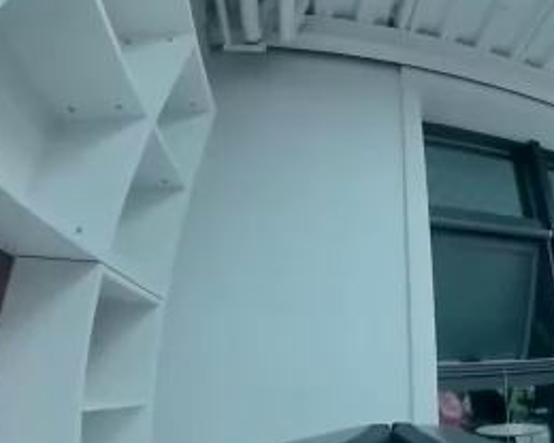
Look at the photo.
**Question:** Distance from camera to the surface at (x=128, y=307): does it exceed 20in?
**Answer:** yep

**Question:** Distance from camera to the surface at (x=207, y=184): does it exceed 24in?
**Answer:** yep

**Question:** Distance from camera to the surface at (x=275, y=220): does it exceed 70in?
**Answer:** nope

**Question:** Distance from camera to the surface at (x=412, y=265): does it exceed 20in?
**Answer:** yep

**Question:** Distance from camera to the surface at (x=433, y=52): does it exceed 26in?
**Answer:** yep

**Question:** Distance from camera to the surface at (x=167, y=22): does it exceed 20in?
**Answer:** yep

